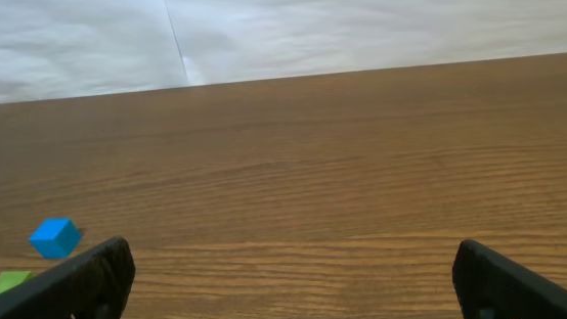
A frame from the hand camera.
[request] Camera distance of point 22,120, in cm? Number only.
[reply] 60.2
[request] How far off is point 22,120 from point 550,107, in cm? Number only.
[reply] 84.1
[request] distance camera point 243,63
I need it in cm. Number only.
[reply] 60.8
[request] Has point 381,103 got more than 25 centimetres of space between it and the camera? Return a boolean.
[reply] true
